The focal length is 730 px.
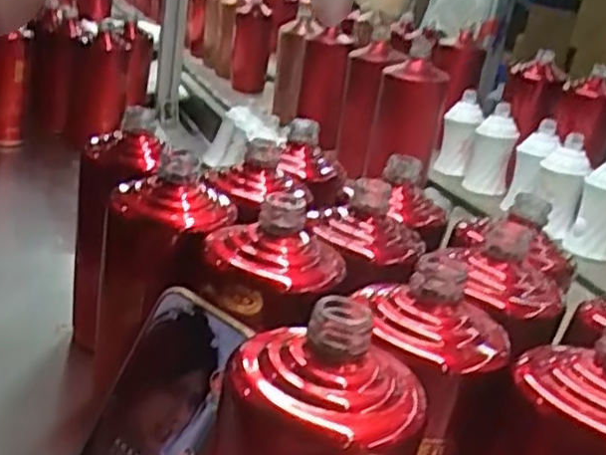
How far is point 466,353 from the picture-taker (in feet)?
1.156

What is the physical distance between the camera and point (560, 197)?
82.1cm

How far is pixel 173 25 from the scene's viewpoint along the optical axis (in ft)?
3.962

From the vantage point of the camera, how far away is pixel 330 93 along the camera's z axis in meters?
1.094

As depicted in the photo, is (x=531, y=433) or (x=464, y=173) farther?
(x=464, y=173)

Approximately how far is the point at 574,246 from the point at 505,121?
183 mm

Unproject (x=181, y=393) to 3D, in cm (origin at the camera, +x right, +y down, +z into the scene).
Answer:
(-6.4, 8.8, 38.0)

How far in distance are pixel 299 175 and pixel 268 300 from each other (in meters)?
0.198

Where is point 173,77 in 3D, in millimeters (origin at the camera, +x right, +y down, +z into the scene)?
(-231, -267, 1308)

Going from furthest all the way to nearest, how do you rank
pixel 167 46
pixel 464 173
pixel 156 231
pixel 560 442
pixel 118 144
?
pixel 167 46
pixel 464 173
pixel 118 144
pixel 156 231
pixel 560 442

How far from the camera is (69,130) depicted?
1.031m

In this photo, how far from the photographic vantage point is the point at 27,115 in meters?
0.902

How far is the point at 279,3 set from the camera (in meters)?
1.271

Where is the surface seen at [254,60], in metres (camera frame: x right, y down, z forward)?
(-0.092, -0.306, 1.371)

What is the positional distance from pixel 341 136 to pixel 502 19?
40.1 cm

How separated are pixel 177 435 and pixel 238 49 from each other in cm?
110.0

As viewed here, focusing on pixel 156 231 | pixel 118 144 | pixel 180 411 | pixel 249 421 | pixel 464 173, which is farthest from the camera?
pixel 464 173

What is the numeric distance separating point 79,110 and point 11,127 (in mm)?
102

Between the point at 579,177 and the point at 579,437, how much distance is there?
516 millimetres

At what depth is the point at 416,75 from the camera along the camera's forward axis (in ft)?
2.807

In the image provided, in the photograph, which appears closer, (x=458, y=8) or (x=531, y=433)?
(x=531, y=433)

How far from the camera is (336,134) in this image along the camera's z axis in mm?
1099

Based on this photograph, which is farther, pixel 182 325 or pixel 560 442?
pixel 182 325
